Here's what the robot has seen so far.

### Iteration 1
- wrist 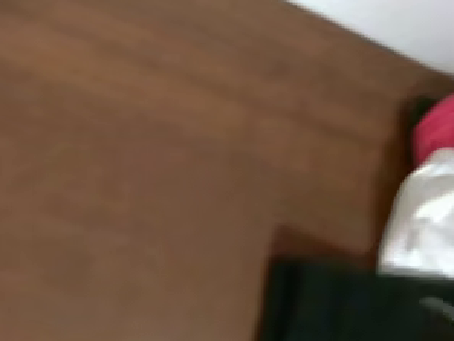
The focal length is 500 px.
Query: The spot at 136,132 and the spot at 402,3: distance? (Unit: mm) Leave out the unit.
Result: 248
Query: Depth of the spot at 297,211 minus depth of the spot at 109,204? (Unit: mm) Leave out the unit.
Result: 60
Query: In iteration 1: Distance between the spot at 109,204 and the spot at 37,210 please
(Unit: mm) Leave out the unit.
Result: 46

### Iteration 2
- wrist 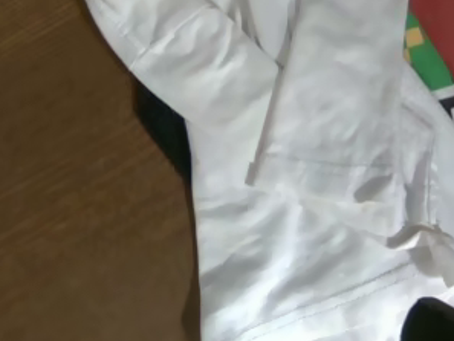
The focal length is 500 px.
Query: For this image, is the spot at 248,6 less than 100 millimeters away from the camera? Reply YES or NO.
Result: NO
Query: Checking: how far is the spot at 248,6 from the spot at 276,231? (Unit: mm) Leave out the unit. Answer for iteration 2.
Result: 123
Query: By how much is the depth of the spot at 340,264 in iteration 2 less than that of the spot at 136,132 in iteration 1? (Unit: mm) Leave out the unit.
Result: 70
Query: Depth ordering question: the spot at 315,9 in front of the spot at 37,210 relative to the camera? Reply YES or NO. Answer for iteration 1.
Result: NO
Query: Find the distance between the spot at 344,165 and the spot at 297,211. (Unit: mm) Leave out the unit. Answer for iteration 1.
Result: 62
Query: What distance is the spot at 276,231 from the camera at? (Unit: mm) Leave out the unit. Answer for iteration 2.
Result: 277
